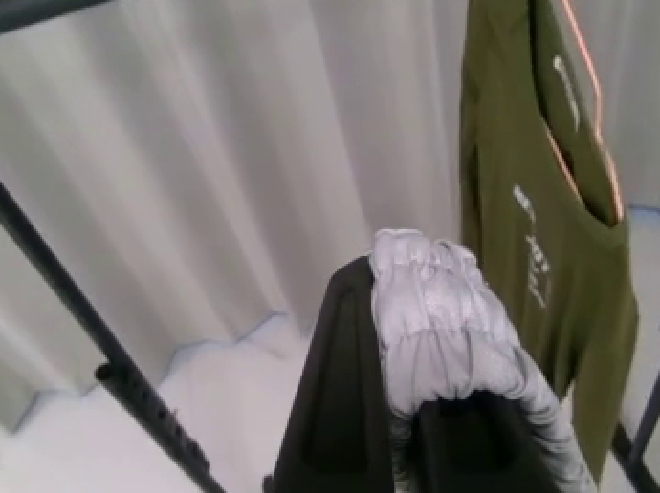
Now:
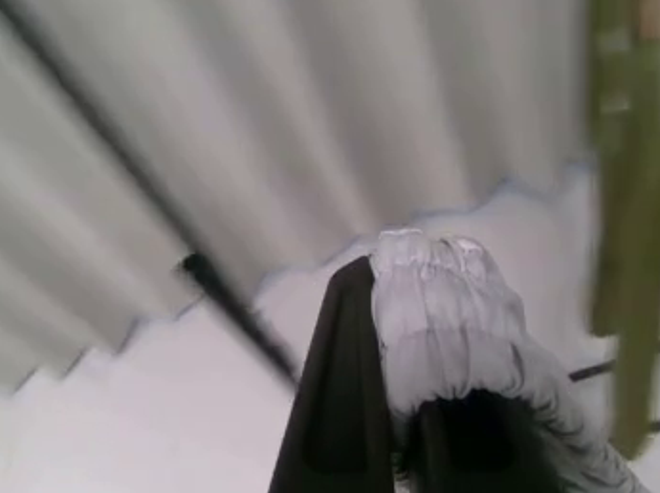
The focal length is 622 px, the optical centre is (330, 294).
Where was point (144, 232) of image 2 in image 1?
[55, 307]
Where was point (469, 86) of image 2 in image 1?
[388, 192]
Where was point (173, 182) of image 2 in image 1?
[90, 260]
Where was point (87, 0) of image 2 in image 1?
[19, 83]
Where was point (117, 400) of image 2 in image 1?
[8, 481]
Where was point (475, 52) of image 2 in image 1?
[395, 162]
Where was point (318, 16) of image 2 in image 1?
[250, 118]
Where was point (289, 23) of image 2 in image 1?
[221, 123]
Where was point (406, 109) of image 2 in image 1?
[328, 208]
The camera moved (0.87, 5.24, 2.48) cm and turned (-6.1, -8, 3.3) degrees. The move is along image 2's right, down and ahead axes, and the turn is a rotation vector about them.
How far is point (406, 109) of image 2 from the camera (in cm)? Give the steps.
Same point in image 1: (328, 208)
Lens distortion: small
Corrected for the turn = (328, 208) rotated by (6.1, 8, -3.3) degrees = (409, 136)
Disparity in y = 136 − 109 = 27 px
Pixels from centre = 136 − 294 = -158 px
Depth = (focal length × move down − pixels from centre × move ahead) ÷ disparity = (622 × 5.24 − (-158) × 2.48) ÷ 27 = (3259.28 − (-391.84)) ÷ 27 = 3651.12 ÷ 27 = 135.2 cm
